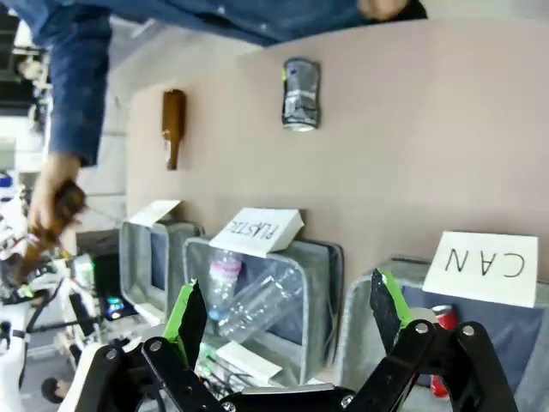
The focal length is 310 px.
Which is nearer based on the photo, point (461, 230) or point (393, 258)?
point (461, 230)

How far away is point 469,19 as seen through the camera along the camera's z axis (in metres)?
0.306

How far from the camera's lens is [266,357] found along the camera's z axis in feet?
1.721

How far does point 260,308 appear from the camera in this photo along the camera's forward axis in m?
0.498

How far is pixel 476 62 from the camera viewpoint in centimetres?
31.3

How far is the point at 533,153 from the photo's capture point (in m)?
0.281

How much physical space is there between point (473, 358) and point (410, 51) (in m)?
0.420

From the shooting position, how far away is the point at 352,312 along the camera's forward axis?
1.193ft

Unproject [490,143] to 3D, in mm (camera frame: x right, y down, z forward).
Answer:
(268, -84, 317)

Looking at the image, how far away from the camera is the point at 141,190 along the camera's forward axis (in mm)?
874

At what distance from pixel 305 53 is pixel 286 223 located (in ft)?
0.942

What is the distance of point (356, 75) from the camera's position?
0.429m

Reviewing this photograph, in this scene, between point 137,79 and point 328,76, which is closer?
point 328,76

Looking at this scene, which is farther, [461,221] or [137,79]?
[137,79]

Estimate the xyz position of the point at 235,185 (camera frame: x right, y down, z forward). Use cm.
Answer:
(-7.6, -5.0, 60.9)

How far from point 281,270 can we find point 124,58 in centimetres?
357.9

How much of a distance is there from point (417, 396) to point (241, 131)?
55.3 centimetres

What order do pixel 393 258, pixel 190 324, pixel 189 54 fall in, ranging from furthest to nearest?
pixel 189 54, pixel 393 258, pixel 190 324

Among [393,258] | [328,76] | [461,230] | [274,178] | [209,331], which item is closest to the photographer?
[461,230]

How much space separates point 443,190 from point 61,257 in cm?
193.2

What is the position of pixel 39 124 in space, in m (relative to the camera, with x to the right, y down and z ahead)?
(-3.840, -1.432, 3.967)

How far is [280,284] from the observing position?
0.466 meters

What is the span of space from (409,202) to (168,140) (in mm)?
542
